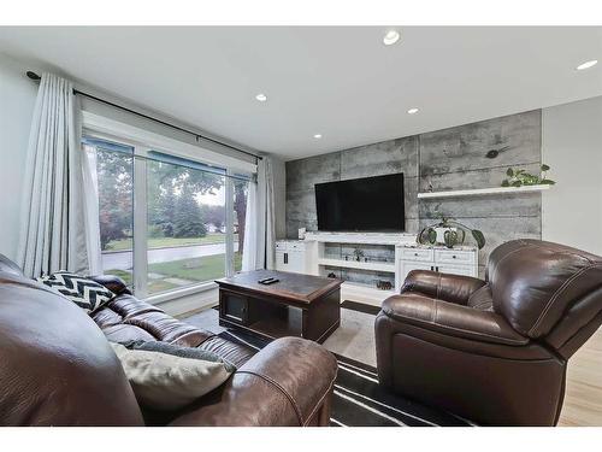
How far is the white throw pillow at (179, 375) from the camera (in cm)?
59.7
